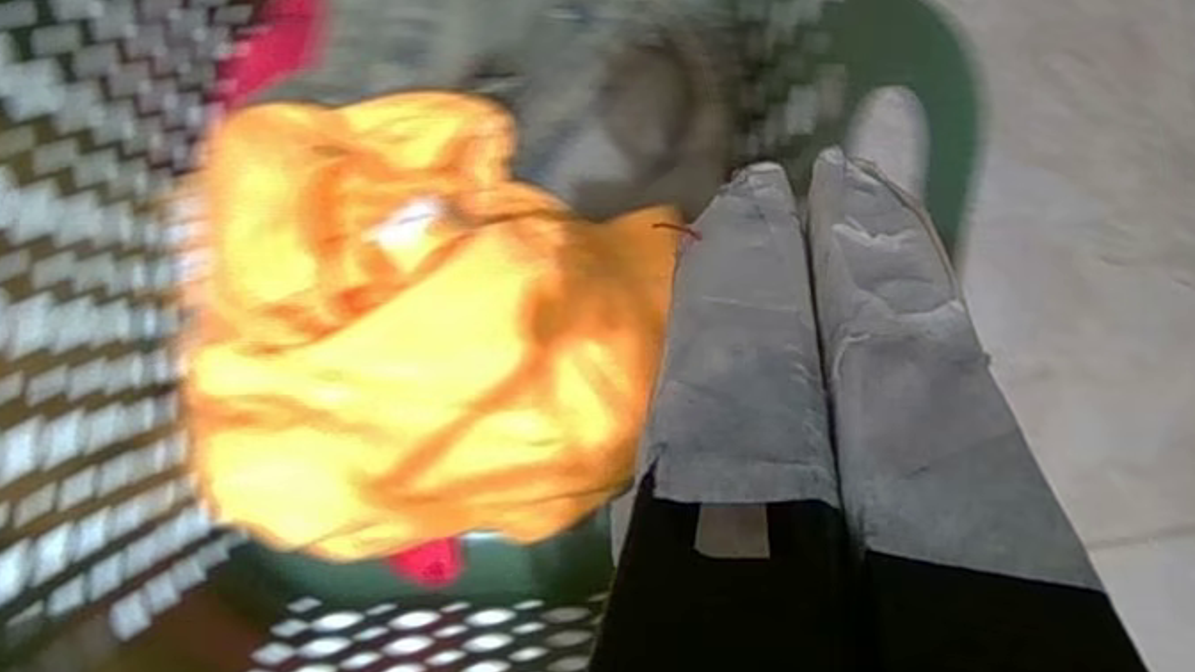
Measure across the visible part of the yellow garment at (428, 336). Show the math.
Actual size ~ 18.6 cm
Endpoints: (412, 545), (448, 93)
Size in pixels = sqrt((448 - 412)**2 + (545 - 93)**2) = 453 px
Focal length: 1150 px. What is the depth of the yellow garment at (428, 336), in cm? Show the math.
Depth = focal length * actual size / size in pixels = 1150 * 18.6 / 453 = 47.2 cm
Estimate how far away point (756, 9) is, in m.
0.464
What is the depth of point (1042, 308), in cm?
69.0
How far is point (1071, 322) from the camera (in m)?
0.692
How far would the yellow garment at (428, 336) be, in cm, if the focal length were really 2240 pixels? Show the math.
Depth = focal length * actual size / size in pixels = 2240 * 18.6 / 453 = 92.0 cm
